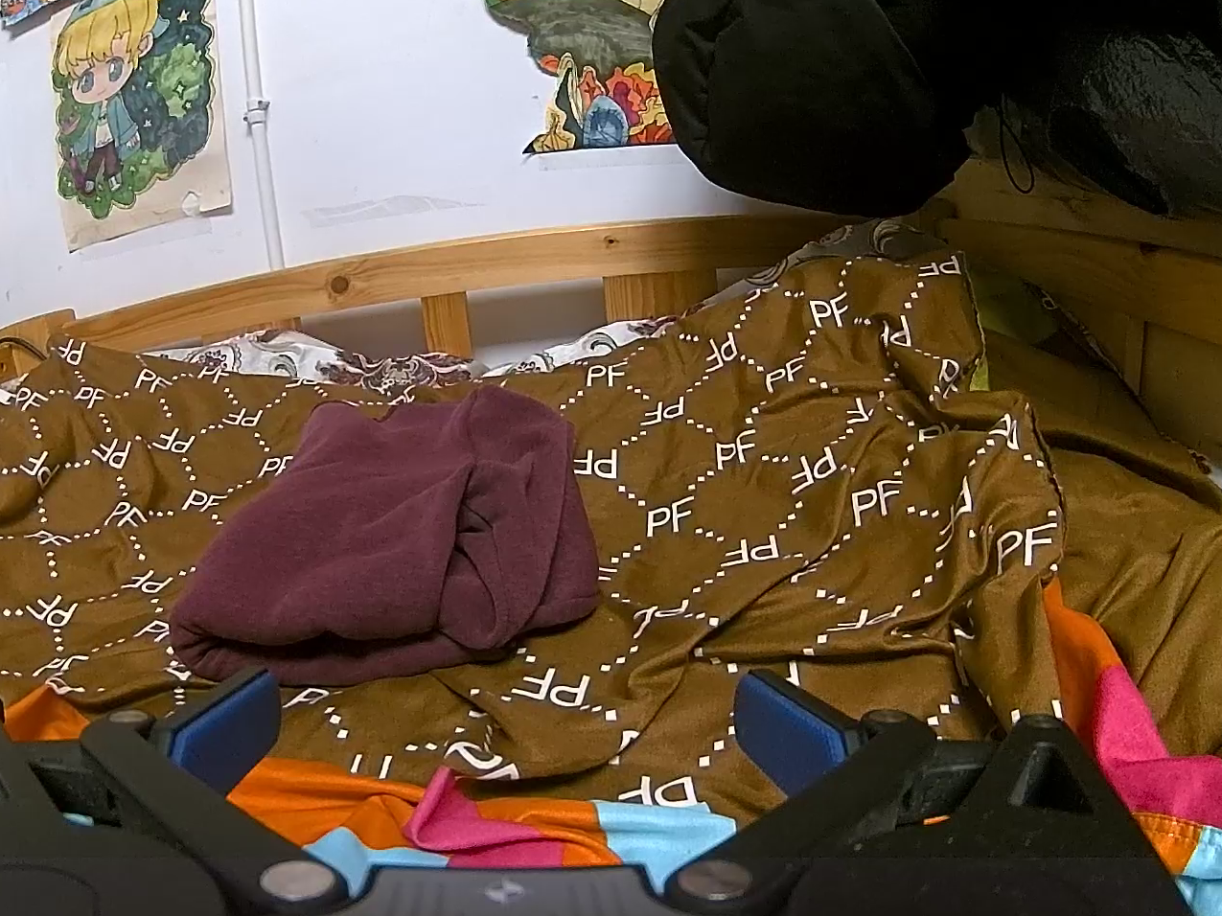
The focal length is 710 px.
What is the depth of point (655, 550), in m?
0.416
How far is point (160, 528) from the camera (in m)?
0.491
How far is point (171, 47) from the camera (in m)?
0.648
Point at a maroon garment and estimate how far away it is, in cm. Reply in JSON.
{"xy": [396, 548], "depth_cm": 34.1}
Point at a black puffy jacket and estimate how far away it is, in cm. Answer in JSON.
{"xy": [980, 11], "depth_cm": 28.3}
